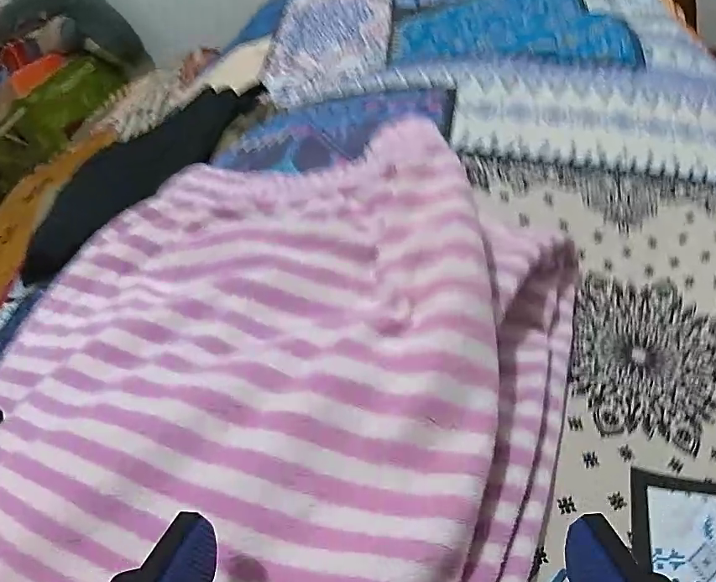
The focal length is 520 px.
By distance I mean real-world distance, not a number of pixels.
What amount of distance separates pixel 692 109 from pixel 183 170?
1.363 feet

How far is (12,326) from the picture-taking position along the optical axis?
0.398 metres

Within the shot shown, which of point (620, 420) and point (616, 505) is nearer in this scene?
point (616, 505)

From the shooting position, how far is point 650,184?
293mm

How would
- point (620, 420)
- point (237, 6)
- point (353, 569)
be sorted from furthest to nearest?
point (237, 6), point (620, 420), point (353, 569)

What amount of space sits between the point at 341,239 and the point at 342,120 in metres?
0.187

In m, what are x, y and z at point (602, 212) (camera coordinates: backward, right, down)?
(-0.287, 0.145, -0.053)

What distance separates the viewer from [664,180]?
293 mm

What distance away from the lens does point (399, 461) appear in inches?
5.68

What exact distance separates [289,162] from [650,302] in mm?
251

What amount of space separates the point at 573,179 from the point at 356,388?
0.228m

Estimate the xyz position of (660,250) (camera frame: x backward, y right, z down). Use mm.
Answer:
(-257, 168, -30)

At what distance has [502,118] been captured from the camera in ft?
1.142

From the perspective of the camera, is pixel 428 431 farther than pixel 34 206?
No

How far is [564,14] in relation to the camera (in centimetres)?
43.3

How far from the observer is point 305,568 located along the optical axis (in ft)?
0.414

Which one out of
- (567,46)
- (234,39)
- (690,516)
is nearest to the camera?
(690,516)

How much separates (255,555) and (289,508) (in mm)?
17

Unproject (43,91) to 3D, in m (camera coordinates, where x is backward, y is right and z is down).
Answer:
(-1.363, -0.998, -0.693)

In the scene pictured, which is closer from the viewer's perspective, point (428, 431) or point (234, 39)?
point (428, 431)

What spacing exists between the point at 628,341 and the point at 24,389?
28.6 cm

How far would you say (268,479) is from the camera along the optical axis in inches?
5.77

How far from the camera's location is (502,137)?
33.9 cm
